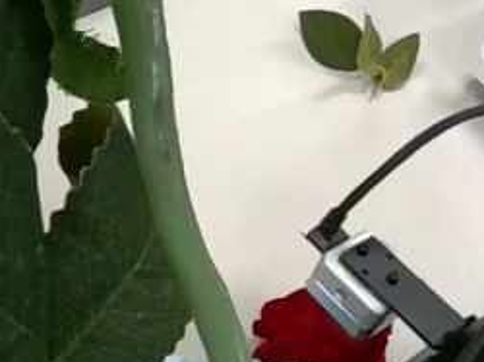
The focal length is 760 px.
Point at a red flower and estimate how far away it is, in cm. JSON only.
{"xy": [293, 330], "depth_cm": 43.4}
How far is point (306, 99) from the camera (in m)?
0.614
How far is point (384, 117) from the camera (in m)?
0.622
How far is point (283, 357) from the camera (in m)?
0.443
